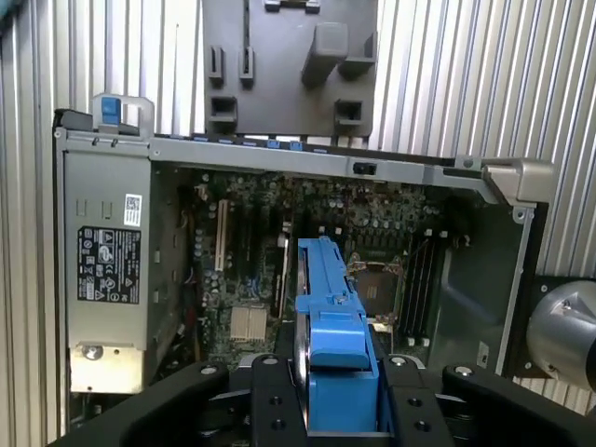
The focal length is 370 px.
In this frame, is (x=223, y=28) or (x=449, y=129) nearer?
(x=223, y=28)

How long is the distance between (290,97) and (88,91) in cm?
24.0

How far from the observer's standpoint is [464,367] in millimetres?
112

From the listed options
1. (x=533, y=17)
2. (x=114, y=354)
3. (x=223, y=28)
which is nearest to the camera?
(x=114, y=354)

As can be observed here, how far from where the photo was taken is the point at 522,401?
0.095m

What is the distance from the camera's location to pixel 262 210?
44.7 cm

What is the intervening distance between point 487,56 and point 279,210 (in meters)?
0.328

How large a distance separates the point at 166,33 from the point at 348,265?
354 mm

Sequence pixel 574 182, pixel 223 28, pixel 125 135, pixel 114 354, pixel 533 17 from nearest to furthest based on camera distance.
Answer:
pixel 125 135 < pixel 114 354 < pixel 223 28 < pixel 533 17 < pixel 574 182

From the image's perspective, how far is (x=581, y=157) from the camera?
0.498 meters

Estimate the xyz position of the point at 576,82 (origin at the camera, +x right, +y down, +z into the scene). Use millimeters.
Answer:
(367, -193, 480)

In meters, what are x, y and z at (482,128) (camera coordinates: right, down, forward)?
(0.240, -0.131, 0.475)

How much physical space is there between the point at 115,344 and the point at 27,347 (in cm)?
26.2

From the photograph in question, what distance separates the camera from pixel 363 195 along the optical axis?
45.3 centimetres

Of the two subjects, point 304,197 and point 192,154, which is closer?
point 192,154

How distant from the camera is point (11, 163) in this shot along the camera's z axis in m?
0.438

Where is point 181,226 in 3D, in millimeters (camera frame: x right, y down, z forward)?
(-128, -2, 400)

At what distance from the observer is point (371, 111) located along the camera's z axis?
1.500ft

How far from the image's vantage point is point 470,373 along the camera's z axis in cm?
10.9

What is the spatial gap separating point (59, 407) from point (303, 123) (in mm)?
500

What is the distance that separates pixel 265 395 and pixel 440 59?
0.481 m

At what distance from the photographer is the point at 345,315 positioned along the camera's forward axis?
129 millimetres

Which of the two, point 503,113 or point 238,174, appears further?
point 503,113
